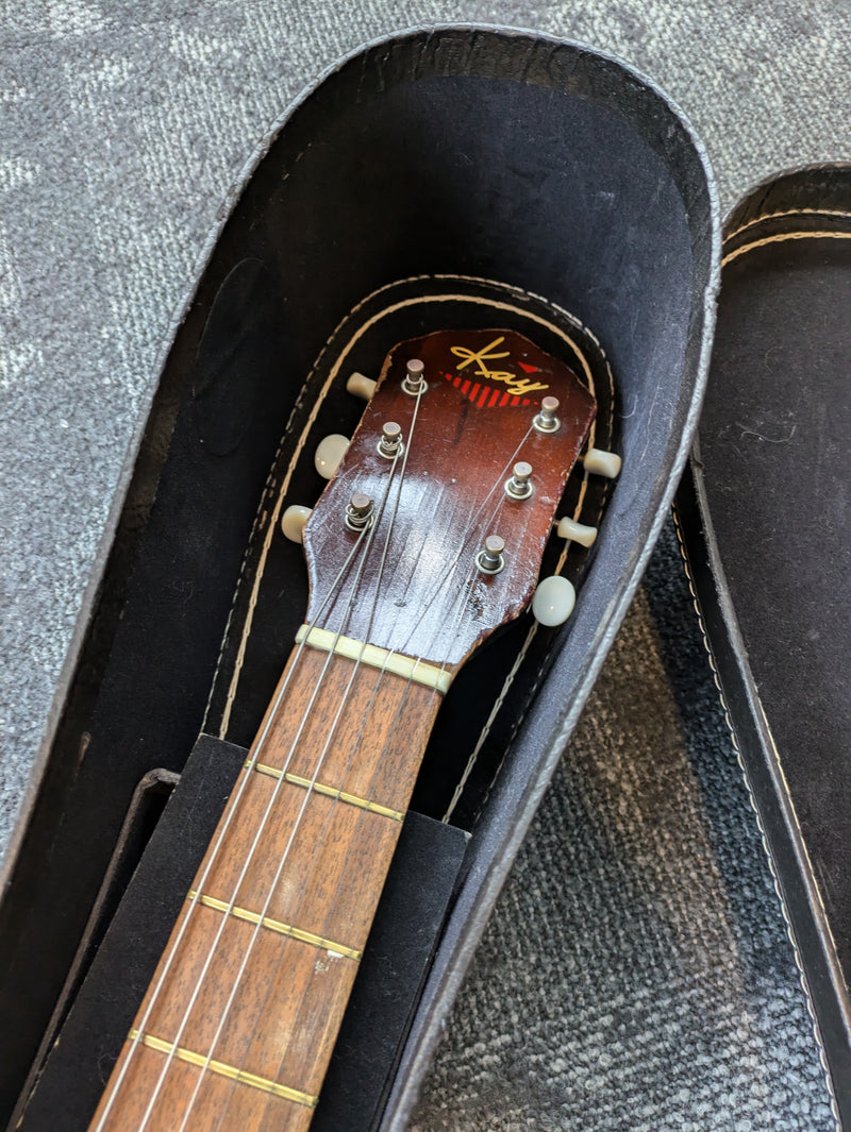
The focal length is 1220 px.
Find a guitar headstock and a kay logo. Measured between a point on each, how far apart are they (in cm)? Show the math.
Guitar headstock: at (447, 493), depth: about 36.9 cm
Kay logo: at (496, 373), depth: about 39.2 cm
Gap across the image: about 4.3 cm
Depth gap = 39.2 - 36.9 = 2.3 cm
Distance = sqrt(gap across the image^2 + depth gap^2) = sqrt(4.3^2 + 2.3^2) = 4.9 cm
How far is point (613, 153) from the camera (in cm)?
36.5
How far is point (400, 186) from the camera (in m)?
0.391
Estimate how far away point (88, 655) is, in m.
0.317
